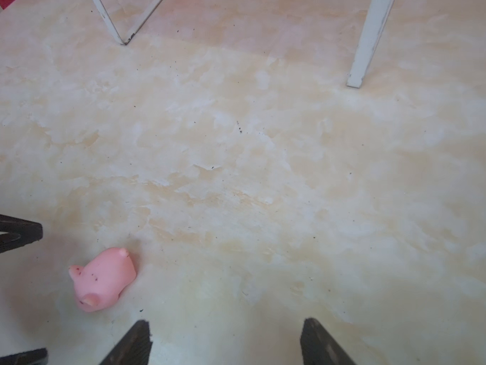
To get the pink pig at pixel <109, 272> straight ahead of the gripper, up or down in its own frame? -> down
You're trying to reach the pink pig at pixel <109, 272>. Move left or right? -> left
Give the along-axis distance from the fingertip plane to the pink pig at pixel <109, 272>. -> 6.7 centimetres
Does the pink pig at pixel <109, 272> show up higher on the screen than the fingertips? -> yes
